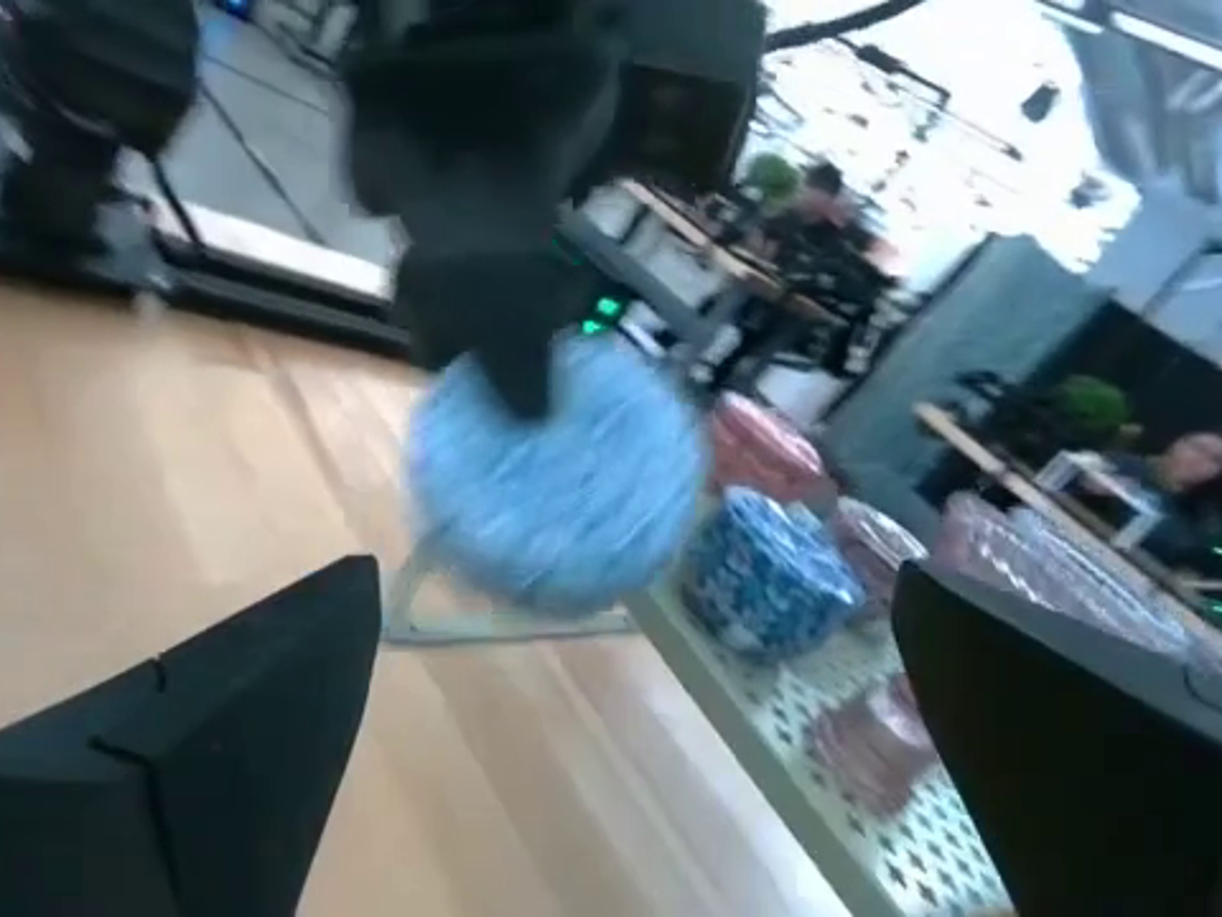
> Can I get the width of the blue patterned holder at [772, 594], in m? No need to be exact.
I'd say 0.06 m.
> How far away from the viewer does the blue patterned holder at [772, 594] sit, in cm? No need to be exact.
The blue patterned holder at [772, 594] sits about 30 cm away.
